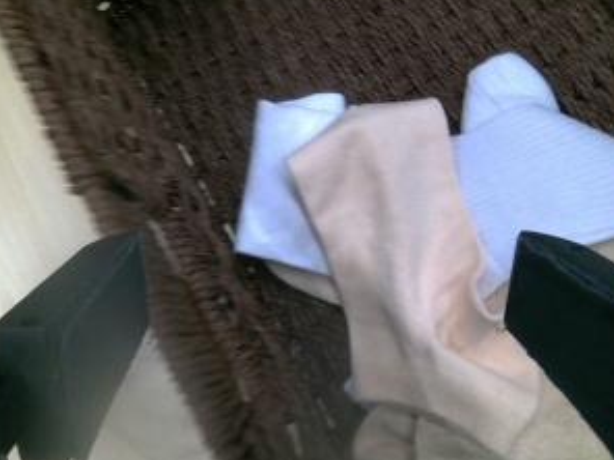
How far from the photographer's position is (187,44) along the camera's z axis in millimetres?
253

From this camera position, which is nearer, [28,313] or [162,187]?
[28,313]

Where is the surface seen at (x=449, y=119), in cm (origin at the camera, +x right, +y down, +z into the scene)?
(7.2, -5.7, 23.3)

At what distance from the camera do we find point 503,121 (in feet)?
0.678

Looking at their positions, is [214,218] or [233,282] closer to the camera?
[233,282]

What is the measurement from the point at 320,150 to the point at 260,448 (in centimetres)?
11.7

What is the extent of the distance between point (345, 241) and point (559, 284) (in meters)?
0.123

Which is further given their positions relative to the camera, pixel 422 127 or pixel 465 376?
pixel 422 127

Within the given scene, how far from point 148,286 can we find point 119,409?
0.150m

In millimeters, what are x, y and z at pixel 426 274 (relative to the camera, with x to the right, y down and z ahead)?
(50, 19, 194)

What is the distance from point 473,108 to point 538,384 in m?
0.127

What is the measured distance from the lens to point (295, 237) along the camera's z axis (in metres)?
0.209

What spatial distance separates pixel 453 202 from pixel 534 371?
0.078 m

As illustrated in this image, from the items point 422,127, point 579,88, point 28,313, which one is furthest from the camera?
point 579,88

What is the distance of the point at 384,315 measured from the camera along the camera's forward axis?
0.200 metres

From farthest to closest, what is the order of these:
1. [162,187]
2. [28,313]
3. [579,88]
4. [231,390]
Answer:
[579,88] → [162,187] → [231,390] → [28,313]

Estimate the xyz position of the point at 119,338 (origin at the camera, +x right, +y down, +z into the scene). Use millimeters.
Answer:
(-35, 20, 82)

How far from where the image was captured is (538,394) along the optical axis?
0.185 m

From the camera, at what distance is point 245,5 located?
0.253 m

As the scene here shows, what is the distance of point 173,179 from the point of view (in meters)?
0.186

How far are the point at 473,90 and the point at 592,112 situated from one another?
0.197ft

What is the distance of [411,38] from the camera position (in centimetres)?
24.3

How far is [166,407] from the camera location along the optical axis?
0.743 feet
